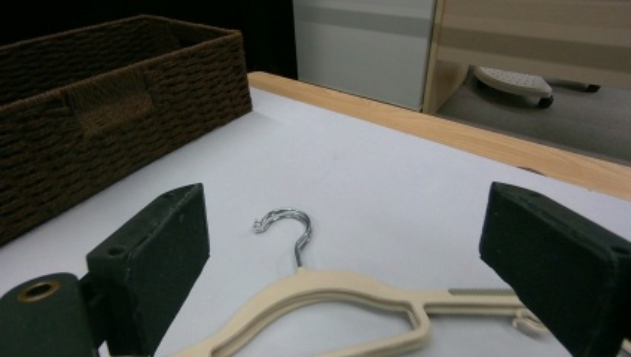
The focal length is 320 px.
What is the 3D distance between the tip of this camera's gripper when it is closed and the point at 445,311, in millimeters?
175

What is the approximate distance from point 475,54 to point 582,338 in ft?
4.766

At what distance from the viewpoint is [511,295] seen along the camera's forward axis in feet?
0.778

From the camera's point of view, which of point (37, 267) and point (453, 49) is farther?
point (453, 49)

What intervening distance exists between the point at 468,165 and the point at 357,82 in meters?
1.360

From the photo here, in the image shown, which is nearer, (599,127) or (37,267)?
(37,267)

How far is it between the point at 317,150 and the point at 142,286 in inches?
13.90

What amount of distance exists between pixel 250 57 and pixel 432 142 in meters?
1.265

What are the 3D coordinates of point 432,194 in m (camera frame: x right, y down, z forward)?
(0.120, 0.016, 0.332)

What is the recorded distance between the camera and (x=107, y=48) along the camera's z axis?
1.784 feet

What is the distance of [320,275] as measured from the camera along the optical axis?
0.848 ft

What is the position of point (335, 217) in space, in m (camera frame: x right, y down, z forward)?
(0.020, 0.039, 0.318)

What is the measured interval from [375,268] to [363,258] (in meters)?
0.014

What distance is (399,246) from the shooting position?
0.284 metres

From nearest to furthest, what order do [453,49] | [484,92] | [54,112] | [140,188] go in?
1. [54,112]
2. [140,188]
3. [453,49]
4. [484,92]

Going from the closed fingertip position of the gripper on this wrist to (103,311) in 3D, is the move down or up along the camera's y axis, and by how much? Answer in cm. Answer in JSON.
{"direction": "down", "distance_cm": 1.9}

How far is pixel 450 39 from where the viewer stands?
4.316ft

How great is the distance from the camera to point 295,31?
5.537 feet

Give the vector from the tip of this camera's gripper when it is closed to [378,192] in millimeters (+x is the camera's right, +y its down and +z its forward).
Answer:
(58, 9, 229)

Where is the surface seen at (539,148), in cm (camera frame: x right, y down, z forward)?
(28.3, -3.8, 40.6)

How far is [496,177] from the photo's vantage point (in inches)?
13.53

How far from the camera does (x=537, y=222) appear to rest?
3.00 inches

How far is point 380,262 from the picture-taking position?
0.897 ft

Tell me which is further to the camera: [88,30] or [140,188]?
[88,30]

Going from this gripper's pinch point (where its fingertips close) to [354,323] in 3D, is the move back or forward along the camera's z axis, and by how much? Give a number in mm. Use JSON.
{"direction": "forward", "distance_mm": 122}

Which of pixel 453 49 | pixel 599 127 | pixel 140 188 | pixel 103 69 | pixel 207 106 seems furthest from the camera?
pixel 599 127

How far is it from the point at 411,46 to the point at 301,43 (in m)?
0.602
